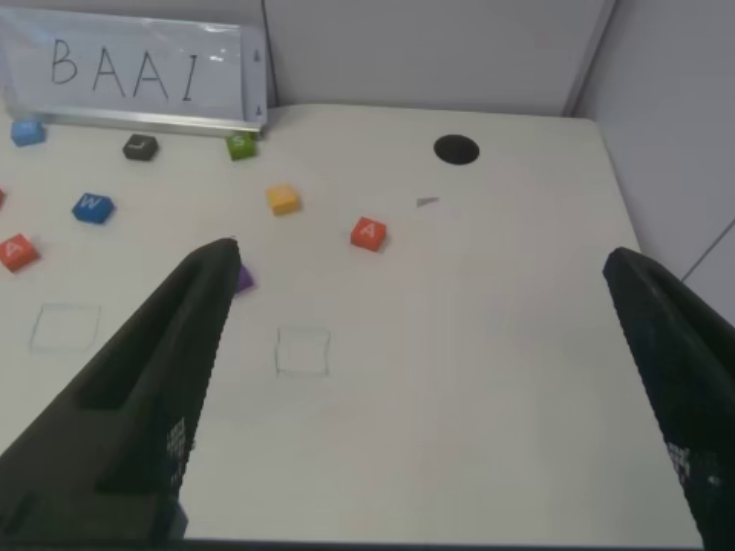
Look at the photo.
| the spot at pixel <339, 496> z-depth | 395 mm |
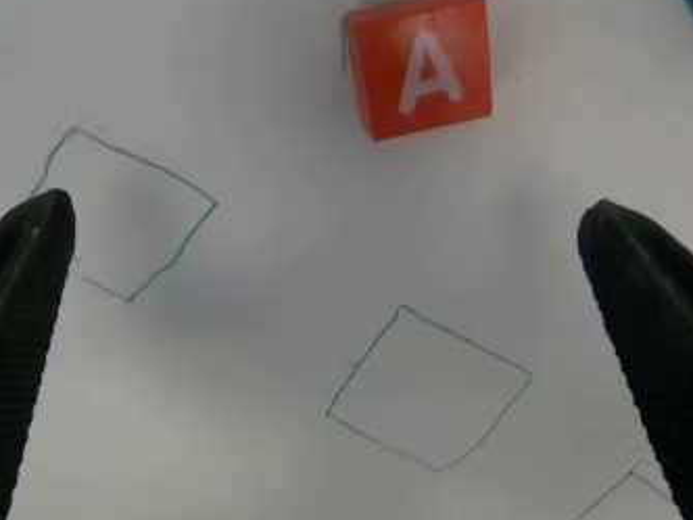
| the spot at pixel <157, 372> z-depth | 203 mm |
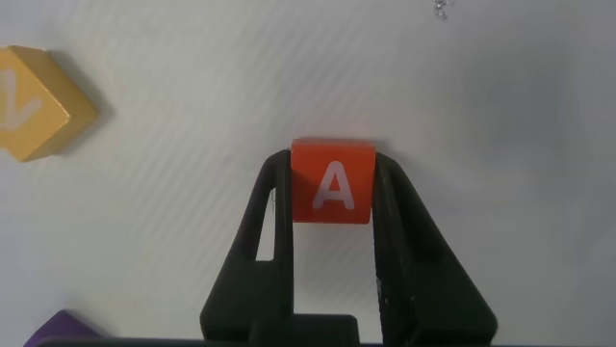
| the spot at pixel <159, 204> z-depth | 136 mm |
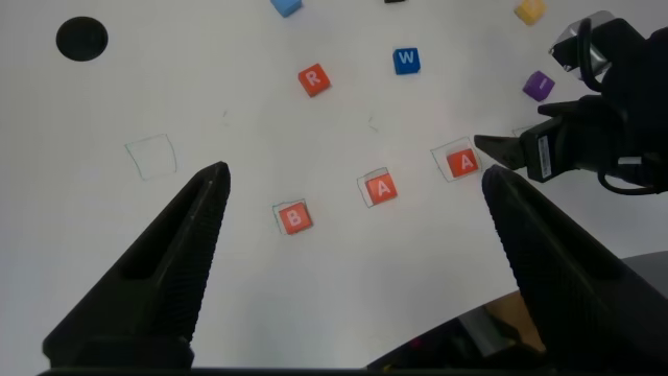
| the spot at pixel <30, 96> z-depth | 398 mm |
